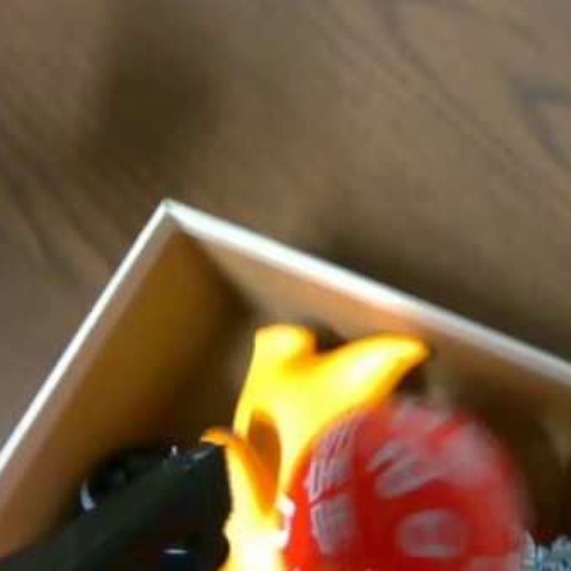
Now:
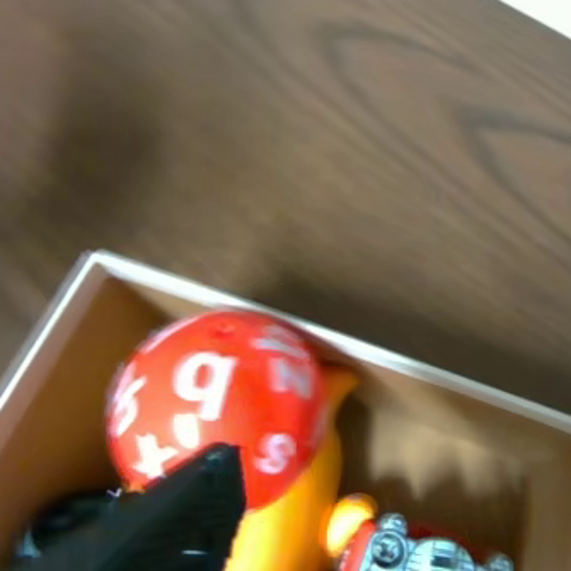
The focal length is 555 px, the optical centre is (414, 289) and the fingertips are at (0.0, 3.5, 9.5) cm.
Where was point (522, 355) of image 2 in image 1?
out of view
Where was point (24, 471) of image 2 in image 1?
[84, 426]
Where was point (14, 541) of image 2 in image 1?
[70, 496]
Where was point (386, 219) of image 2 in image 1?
[440, 188]
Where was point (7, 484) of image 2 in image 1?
[68, 439]
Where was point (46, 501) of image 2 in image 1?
[103, 456]
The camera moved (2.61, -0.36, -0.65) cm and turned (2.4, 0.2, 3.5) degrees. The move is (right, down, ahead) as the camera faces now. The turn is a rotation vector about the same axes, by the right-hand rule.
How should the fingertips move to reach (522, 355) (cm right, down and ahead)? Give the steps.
Same point in image 1: out of view, so can't triangulate
Estimated depth ≈ 28.9 cm
Right of the camera = (x - centre x) * depth / focal length = (522 - 414) * 28.9 / 555 = 5.6 cm
Down from the camera = (y - centre y) * depth / focal length = (355 - 289) * 28.9 / 555 = 3.4 cm
From the fingertips = (right, down, depth) - fingertips = (5.6, 3.4, 28.9) - (0.0, 3.5, 9.5) = (5.6, -0.1, 19.4) cm
Between the fingers? no
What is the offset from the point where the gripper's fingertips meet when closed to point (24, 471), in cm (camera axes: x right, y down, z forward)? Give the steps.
Same point in image 1: (84, 426)
Lens distortion: small
Corrected for the turn = (84, 426) rotated by (-2.4, -0.2, -3.5) degrees = (87, 472)
Shift in x = 87 - 24 = 63 px
Pixels from centre = 87 - 414 = -327 px
Depth = (focal length * move right - pixels from centre * move ahead) / shift = (555 * 2.61 - (-327) * (-0.65)) / 63 = (1448.55 - 212.55) / 63 = 1236 / 63 = 19.6 cm
Right of the camera ≈ -13.9 cm
Down from the camera ≈ 6.6 cm
From the fingertips = (right, down, depth) - fingertips = (-13.9, 6.6, 19.6) - (0.0, 3.5, 9.5) = (-13.9, 3.1, 10.1) cm
Between the fingers? no
